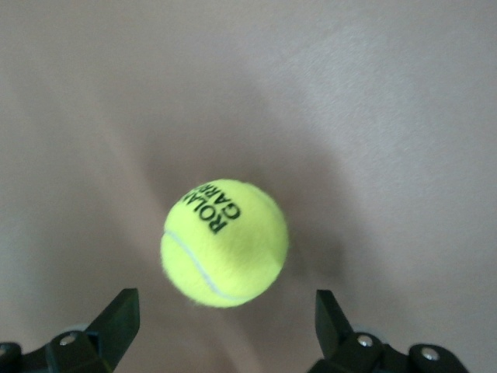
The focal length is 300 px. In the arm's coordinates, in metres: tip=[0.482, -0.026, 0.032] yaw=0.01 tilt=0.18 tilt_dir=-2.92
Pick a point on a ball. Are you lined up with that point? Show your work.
Ball: pixel (224, 242)
Going straight down, the gripper lands at: (242, 270)
Error right in the image: about 0.003 m
Error up in the image: about 0.040 m
Image right, in the arm's axes = (cos(yaw), sin(yaw)) = (cos(0.01), sin(0.01)) = (1.000, 0.010)
Image up, in the arm's axes = (-sin(yaw), cos(yaw)) = (-0.010, 1.000)
Move = error right * image right + error up * image up = 0.003 * (1.000, 0.010) + 0.040 * (-0.010, 1.000) = (0.003, 0.040) m
Goal = tip + move = (0.482, -0.026) + (0.003, 0.040) = (0.485, 0.014) m
Distance to move = sqrt(0.003^2 + 0.040^2) = 0.040 m
Lined up (within 0.02 m)? 0.040 >= 0.02, so no
